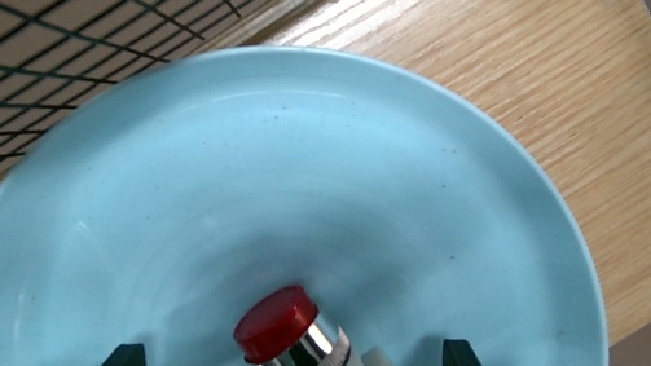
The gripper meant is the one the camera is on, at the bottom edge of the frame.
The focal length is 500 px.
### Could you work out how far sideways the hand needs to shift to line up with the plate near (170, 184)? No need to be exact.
4cm left.

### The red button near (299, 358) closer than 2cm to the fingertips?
No.

